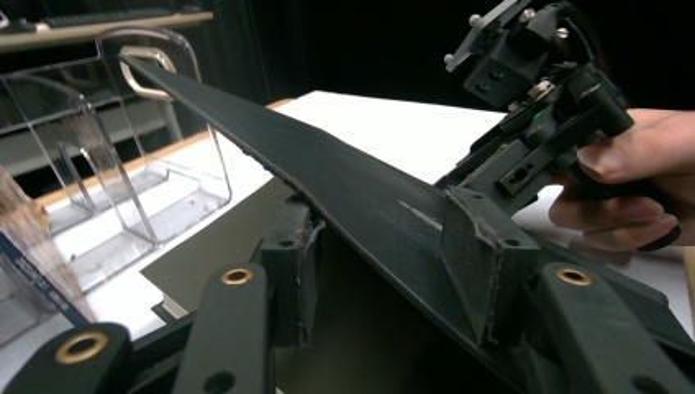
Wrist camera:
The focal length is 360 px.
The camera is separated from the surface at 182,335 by 6.5 centimeters.
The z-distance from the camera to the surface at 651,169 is 17.8 centimeters.
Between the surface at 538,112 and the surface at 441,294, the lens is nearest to the surface at 441,294.
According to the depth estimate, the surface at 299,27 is 147.2 centimeters from the camera.
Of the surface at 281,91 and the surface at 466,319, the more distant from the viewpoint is the surface at 281,91.
